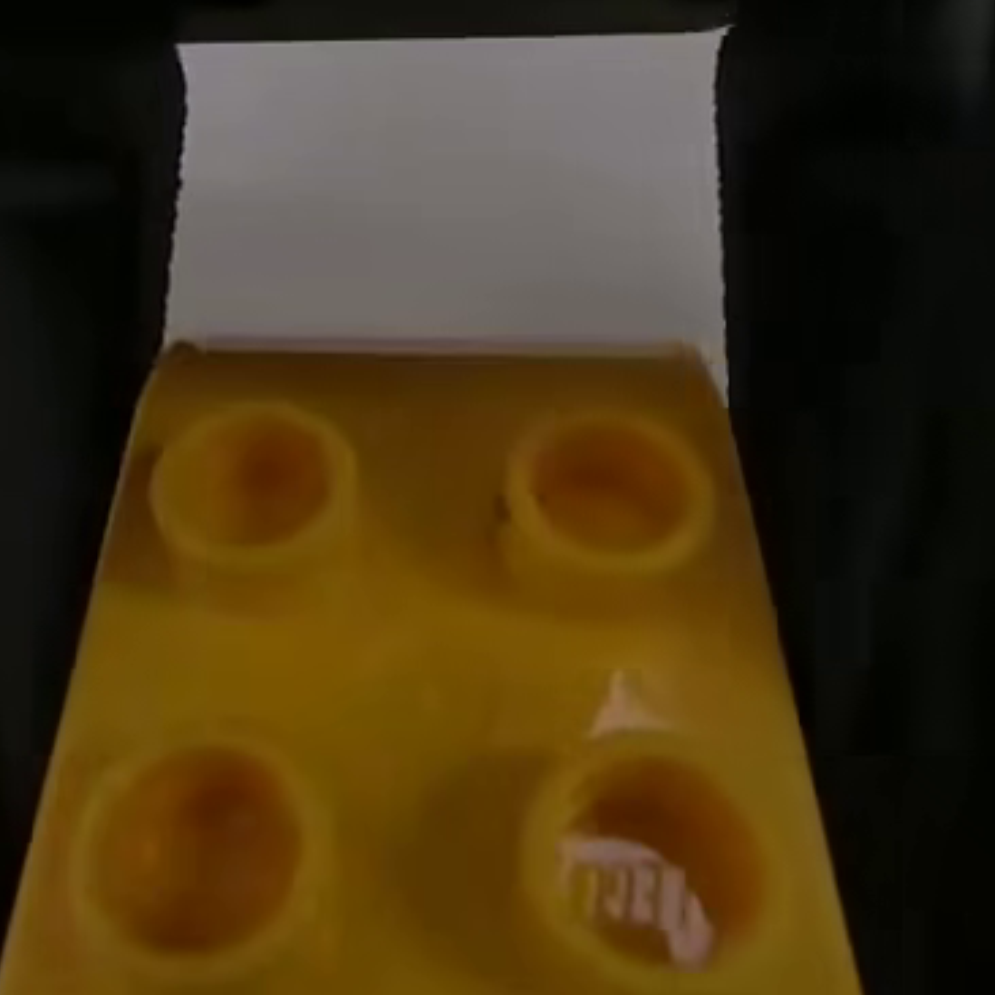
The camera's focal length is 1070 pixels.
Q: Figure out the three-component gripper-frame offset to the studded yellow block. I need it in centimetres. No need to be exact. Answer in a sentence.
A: In the tool frame, the studded yellow block is offset from the fingertips by 0 cm right, 3 cm up and 3 cm back.
